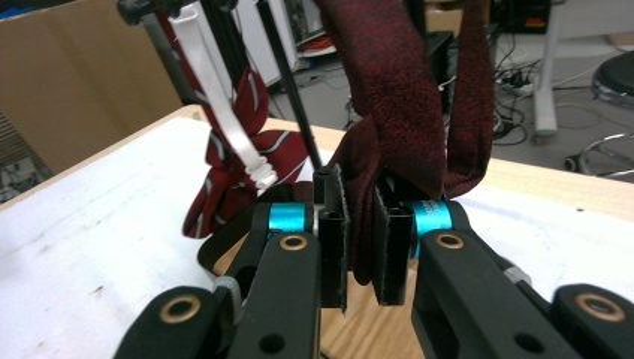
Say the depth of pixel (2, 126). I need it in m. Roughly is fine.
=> 1.86 m
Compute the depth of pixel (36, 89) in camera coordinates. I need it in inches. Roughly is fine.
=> 58 in
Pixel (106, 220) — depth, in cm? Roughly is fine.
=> 37 cm
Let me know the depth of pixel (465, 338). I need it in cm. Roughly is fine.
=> 5 cm
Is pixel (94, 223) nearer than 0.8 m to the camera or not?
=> yes
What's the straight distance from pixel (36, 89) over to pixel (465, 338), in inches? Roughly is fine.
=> 78 in
